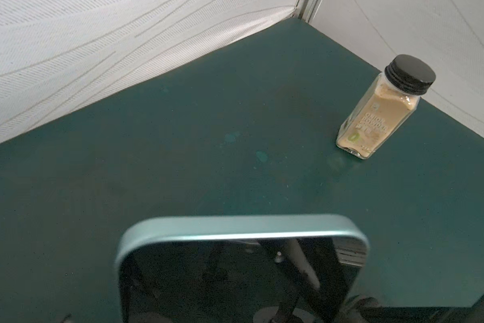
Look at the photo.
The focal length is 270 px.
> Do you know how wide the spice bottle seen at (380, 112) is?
Around 4.8 centimeters across.
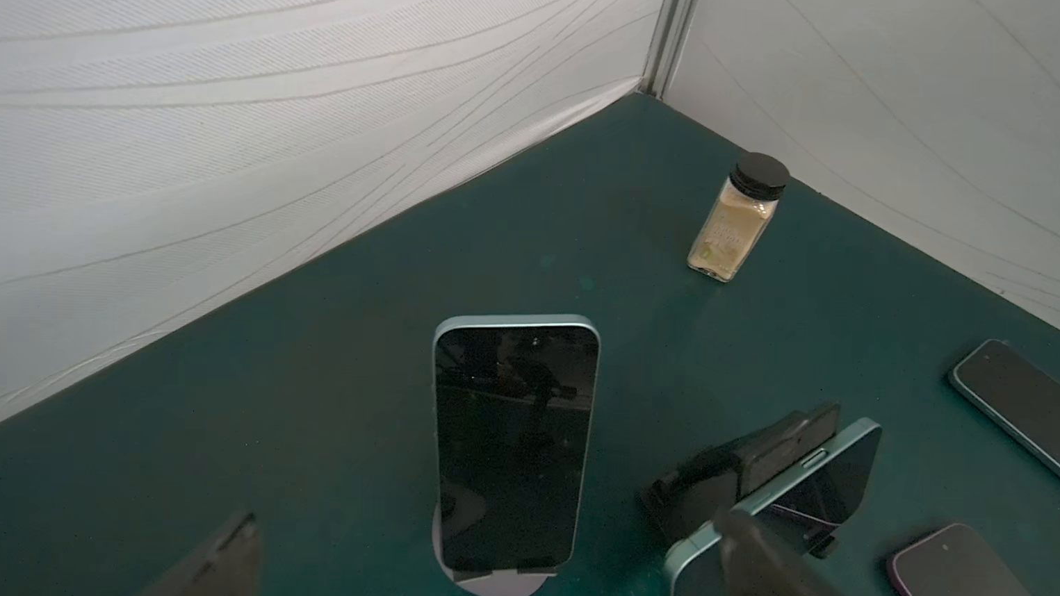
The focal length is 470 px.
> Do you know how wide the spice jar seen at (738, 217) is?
Around 4.5 centimeters across.
